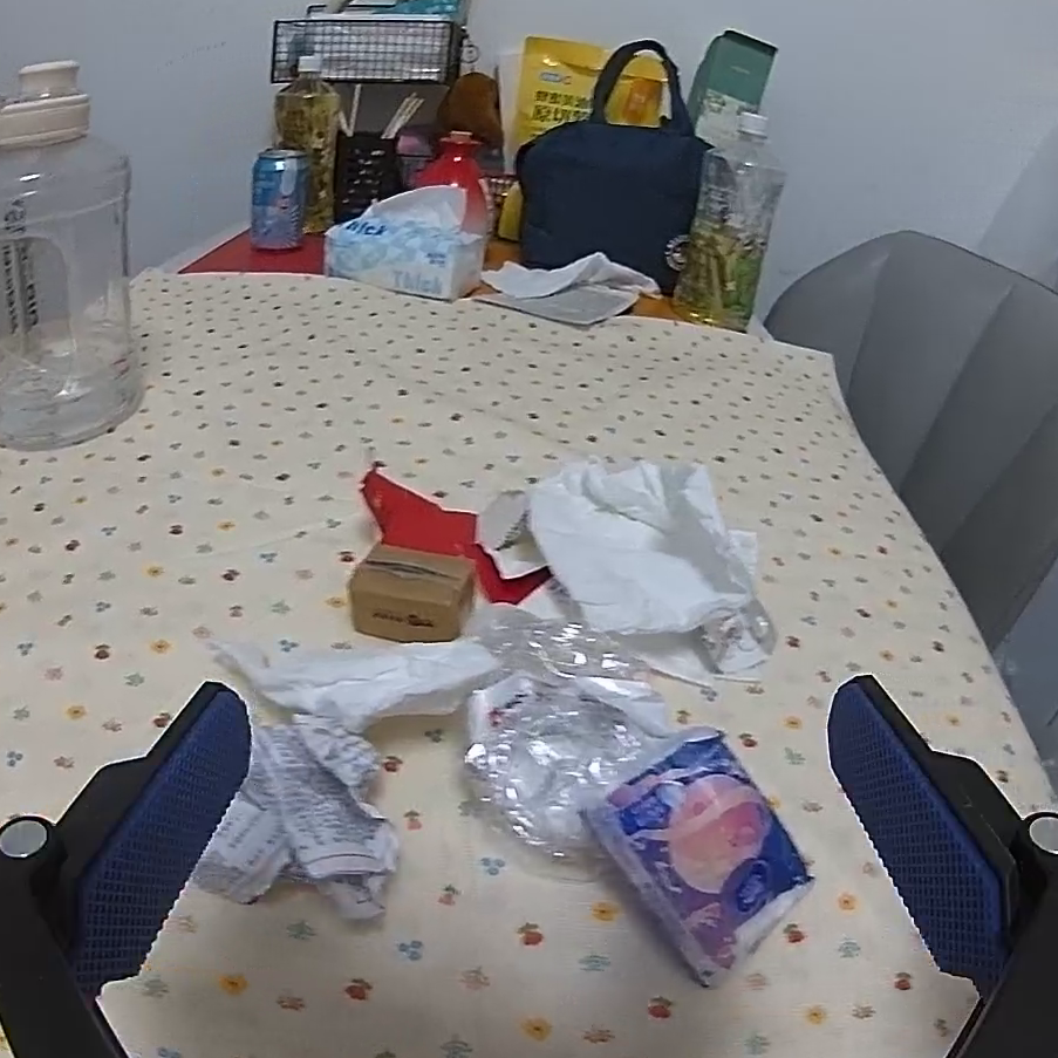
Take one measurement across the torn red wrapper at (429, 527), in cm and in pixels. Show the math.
Real size ≈ 9.3 cm
Edge pixels: (361, 490), (537, 587)
Apparent size = √((537 - 361)² + (587 - 490)²) = 201 px
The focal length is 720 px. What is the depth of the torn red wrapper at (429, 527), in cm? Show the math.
Distance from the camera = focal length · real size / apparent size = 720 · 9.3 / 201 = 33.3 cm
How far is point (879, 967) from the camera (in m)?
0.184
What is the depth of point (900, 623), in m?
0.350
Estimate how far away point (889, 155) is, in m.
1.005
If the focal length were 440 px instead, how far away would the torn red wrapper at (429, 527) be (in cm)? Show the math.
Distance from the camera = focal length · real size / apparent size = 440 · 9.3 / 201 = 20.4 cm
